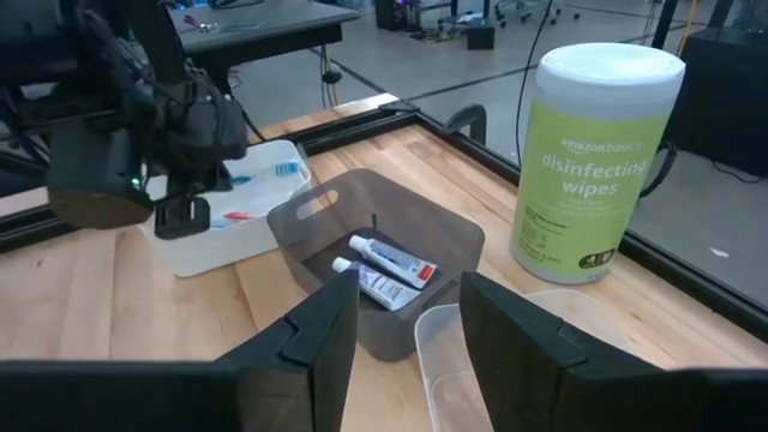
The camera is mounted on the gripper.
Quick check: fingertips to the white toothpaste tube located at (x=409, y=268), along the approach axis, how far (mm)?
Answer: It's 282mm.
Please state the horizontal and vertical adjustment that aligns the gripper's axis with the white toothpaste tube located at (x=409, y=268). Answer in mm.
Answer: The gripper should go 21mm to the right and 144mm down.
